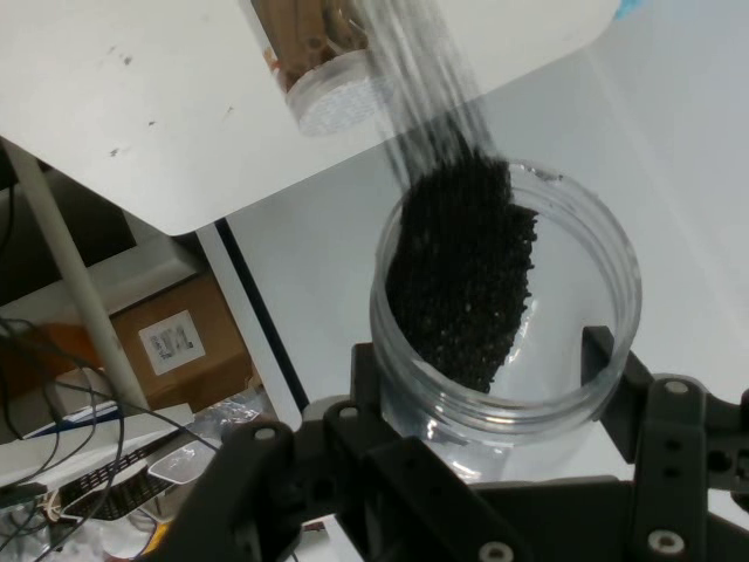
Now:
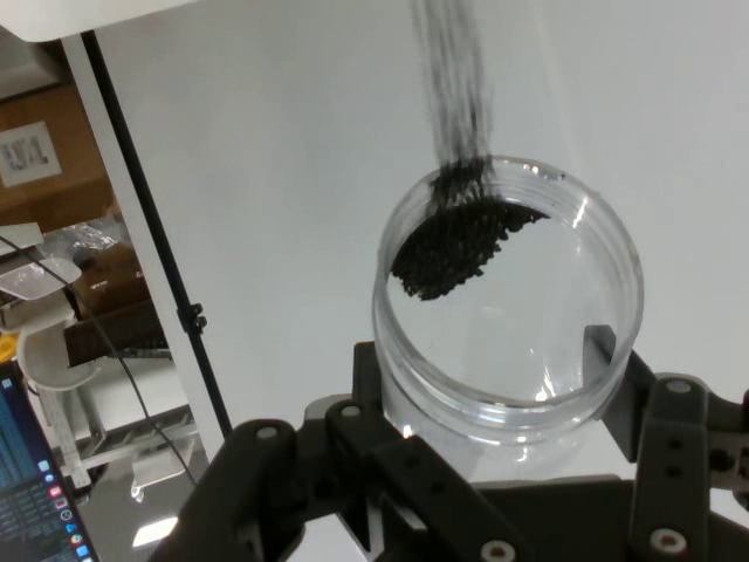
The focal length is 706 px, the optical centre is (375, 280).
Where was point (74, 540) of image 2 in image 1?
out of view
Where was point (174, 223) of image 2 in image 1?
[311, 384]
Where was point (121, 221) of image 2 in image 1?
[261, 391]
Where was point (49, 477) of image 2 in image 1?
out of view
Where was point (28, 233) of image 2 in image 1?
[181, 413]
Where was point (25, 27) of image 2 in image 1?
[169, 223]
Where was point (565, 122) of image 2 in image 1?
[686, 224]
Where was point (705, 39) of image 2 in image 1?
out of view
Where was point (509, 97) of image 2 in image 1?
[621, 211]
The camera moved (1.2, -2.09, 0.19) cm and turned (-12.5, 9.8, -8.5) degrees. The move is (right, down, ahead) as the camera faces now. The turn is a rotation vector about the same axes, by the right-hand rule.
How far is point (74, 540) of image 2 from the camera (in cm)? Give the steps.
Same point in image 1: out of view, so can't triangulate
Depth by eye ~ 103.2 cm
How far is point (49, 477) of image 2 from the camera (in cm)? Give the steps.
Same point in image 1: out of view, so can't triangulate
Depth by eye ~ 101.6 cm
